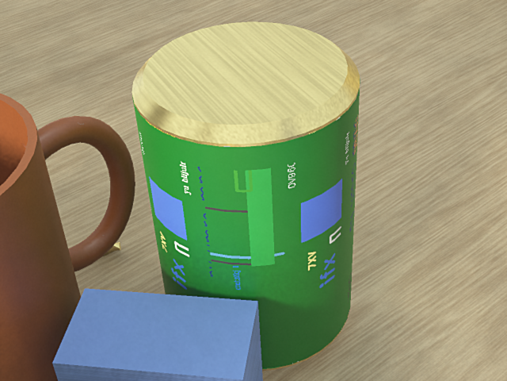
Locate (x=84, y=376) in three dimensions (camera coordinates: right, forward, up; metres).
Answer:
(-0.053, 0.247, -0.059)

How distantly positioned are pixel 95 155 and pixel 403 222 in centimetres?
16.4

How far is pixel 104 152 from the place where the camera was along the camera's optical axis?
0.295 m

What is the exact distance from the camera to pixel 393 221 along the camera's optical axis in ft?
1.171

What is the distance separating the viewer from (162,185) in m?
0.251

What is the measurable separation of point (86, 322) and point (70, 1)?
1.185 feet

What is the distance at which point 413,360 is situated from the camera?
0.294 m

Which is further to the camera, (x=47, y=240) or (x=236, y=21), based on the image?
(x=236, y=21)

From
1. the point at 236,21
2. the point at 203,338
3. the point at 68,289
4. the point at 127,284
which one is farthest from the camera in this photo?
the point at 236,21

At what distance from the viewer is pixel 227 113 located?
0.758ft

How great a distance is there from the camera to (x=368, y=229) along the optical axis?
35.3 centimetres

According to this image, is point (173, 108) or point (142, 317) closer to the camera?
point (173, 108)

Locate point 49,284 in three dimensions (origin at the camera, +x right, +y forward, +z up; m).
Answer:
(-0.068, 0.261, -0.031)

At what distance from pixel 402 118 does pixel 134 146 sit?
14.5 centimetres

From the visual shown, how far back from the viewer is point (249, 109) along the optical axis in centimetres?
23.2

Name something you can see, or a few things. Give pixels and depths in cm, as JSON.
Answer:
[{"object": "can", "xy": [255, 175], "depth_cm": 23.3}]

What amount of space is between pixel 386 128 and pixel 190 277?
7.30 inches

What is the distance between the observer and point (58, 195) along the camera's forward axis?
1.260ft
